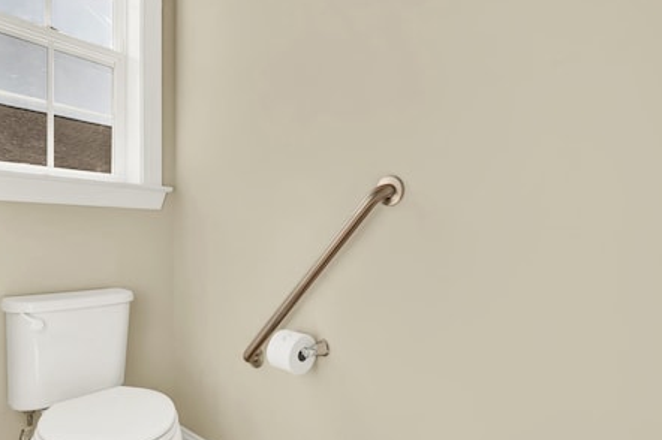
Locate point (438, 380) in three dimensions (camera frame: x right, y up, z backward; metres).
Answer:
(0.28, -0.42, -1.08)

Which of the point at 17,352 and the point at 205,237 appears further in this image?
the point at 205,237

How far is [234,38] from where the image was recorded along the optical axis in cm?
165

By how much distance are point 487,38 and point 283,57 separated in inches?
27.7

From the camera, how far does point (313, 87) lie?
4.55 feet

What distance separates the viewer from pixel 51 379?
1.40m

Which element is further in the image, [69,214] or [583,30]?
[69,214]

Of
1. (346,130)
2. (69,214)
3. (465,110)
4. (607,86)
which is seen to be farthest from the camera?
(69,214)

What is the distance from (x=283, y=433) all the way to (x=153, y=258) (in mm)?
920

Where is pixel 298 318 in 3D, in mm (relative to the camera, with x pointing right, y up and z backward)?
(-104, -324, -1385)

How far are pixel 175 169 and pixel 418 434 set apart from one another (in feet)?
4.75

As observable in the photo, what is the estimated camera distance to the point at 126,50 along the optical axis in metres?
1.86

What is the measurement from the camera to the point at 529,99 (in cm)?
98

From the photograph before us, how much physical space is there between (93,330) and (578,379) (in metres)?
1.49

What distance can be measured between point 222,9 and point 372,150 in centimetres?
94

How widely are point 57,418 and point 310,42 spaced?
133cm

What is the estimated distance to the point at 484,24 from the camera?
1.04 metres

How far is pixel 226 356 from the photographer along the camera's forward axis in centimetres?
164

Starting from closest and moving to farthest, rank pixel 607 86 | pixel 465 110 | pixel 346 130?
pixel 607 86 → pixel 465 110 → pixel 346 130

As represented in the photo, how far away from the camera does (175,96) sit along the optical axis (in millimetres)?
1915

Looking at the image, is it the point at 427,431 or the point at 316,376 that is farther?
the point at 316,376

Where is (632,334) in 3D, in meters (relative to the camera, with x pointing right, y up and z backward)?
(0.61, -0.23, -0.84)

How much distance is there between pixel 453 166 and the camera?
1.08 meters
